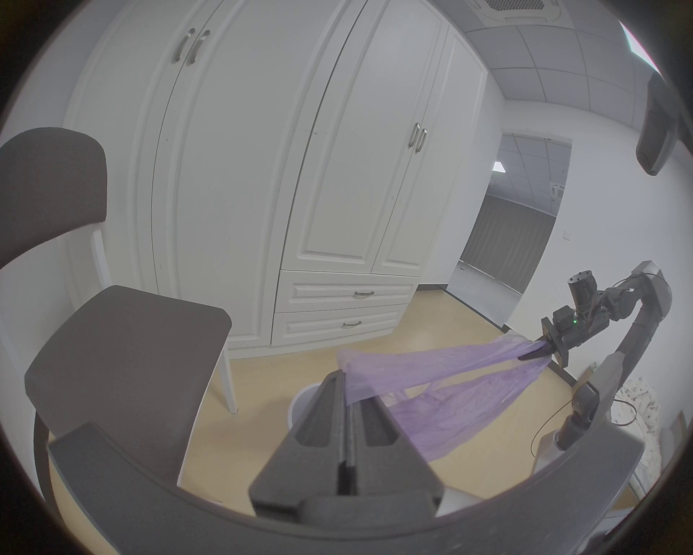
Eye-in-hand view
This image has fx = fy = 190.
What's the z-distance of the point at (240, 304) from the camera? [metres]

0.599 m

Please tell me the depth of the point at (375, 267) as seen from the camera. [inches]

32.9 in

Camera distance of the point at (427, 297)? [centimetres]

206.9 cm

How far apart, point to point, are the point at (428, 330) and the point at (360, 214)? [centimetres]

117.0 cm

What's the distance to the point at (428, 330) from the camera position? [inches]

55.7 in

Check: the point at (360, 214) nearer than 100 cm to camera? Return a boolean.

true

